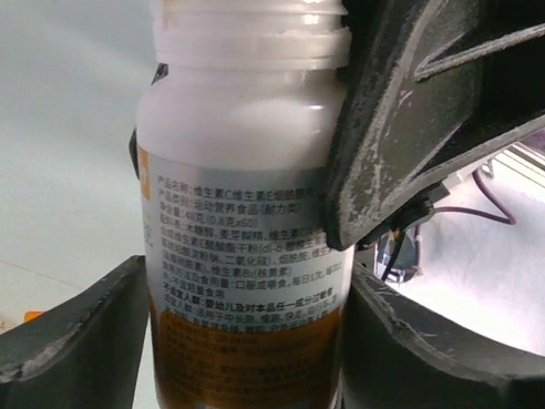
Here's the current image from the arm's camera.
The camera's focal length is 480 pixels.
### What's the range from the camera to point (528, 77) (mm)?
Looks like 122 mm.

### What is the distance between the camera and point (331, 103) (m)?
It's 0.088 m away.

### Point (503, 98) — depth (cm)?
12.5 cm.

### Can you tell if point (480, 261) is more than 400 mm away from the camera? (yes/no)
yes

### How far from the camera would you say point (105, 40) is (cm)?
The depth is 56.8 cm.

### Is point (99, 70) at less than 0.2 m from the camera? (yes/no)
no

